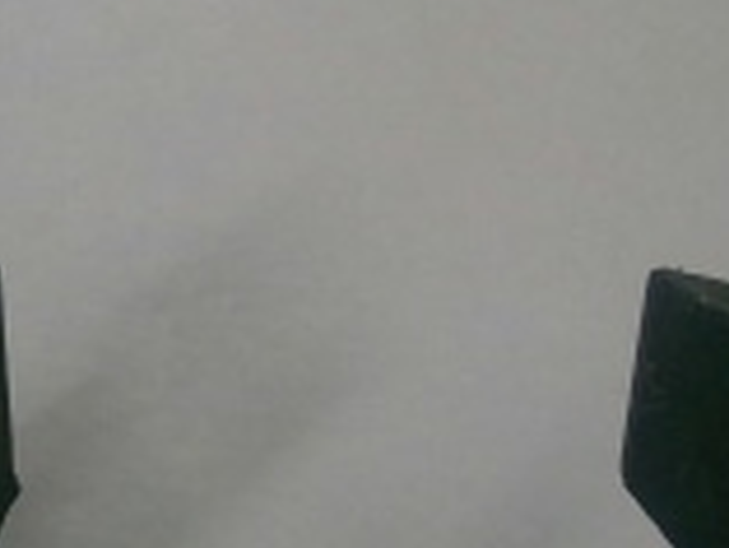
quick q: pixel column 67, row 90 farther from cam than pixel column 480, row 178? Return a boolean.
Answer: False
Given pixel column 689, row 262 and pixel column 304, row 164, return the one farther from the camera.
Answer: Pixel column 689, row 262
Distance of pixel column 554, row 462 from the lens?
Answer: 16.1 centimetres
Distance of pixel column 113, row 123 from the lens?
Answer: 15.1 centimetres
